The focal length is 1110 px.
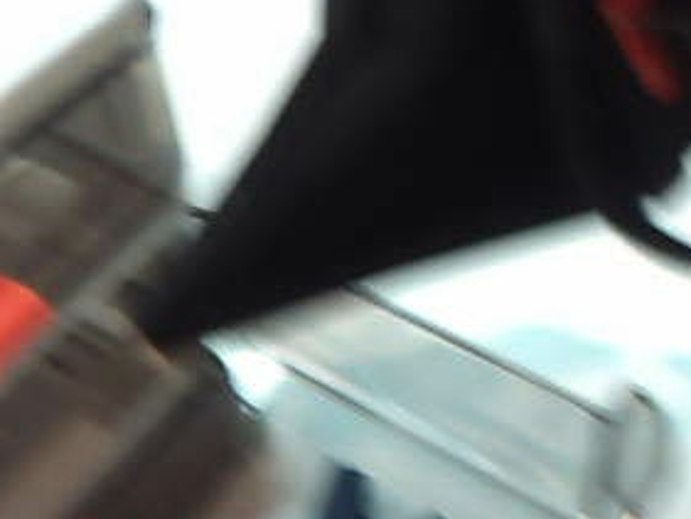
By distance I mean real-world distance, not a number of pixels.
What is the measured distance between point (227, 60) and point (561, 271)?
0.166m

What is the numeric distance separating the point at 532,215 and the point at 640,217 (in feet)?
0.057

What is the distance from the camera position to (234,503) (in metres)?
0.310

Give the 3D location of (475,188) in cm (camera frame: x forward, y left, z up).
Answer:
(17.3, -2.0, 1.1)

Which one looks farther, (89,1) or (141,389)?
(141,389)

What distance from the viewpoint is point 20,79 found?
194mm

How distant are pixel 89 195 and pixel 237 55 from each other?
232 millimetres

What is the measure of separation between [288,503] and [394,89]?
171 millimetres

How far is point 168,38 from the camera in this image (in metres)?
0.453

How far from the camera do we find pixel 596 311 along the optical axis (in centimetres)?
34.1

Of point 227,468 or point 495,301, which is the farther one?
point 495,301

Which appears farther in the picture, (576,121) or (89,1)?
(89,1)

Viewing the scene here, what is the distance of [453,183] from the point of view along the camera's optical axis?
172mm

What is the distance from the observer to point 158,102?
0.220m

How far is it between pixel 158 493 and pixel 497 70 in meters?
0.157

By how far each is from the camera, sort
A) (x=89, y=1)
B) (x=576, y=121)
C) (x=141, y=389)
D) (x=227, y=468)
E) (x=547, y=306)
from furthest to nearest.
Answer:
(x=547, y=306), (x=227, y=468), (x=141, y=389), (x=89, y=1), (x=576, y=121)

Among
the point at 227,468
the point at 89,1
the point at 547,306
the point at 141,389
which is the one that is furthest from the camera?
the point at 547,306

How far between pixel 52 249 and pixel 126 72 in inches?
1.40

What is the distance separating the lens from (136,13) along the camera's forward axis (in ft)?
0.677

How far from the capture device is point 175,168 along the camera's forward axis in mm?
234

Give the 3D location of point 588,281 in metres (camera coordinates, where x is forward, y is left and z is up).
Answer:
(0.348, -0.077, -0.007)

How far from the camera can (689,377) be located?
1.055ft

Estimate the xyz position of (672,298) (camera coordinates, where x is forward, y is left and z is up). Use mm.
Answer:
(340, -102, -13)
